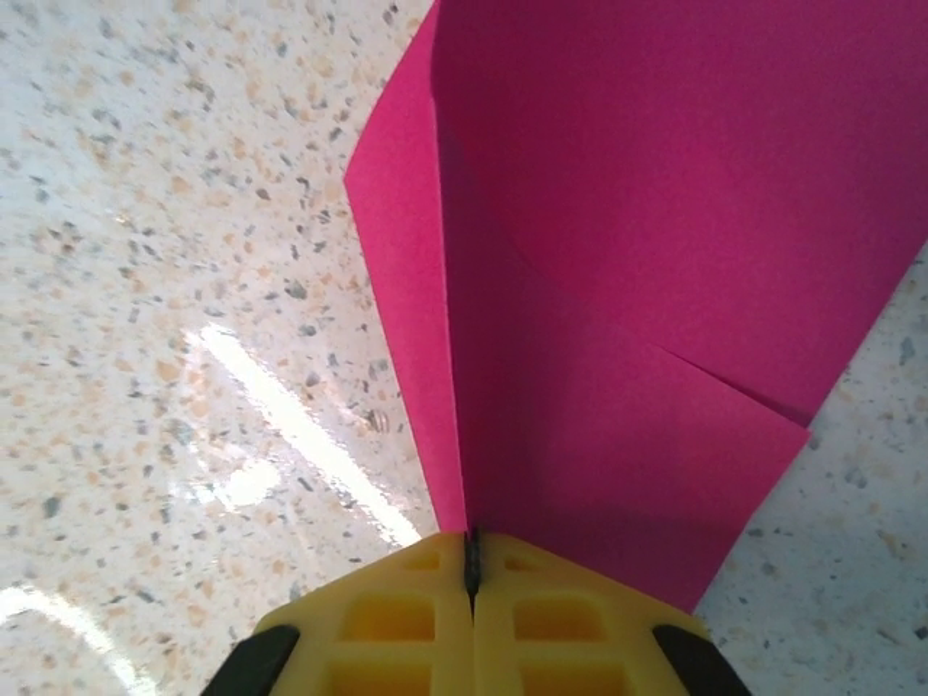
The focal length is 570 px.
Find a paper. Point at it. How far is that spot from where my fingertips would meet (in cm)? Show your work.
Where the fingertips would meet: at (474, 564), depth: about 9.3 cm
Paper: at (595, 239), depth: about 9.9 cm
Ahead = object depth - fingertip depth = 9.9 - 9.3 = 0.6 cm
Right of the fingertips: about 2.1 cm
Down from the fingertips: about -5.5 cm
Straight-line distance = sqrt(ahead^2 + right^2 + down^2) = sqrt(0.6^2 + 2.1^2 + (-5.5)^2) = 5.9 cm
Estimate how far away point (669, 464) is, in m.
0.097
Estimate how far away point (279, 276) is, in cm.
11.3
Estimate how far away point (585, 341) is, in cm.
9.9
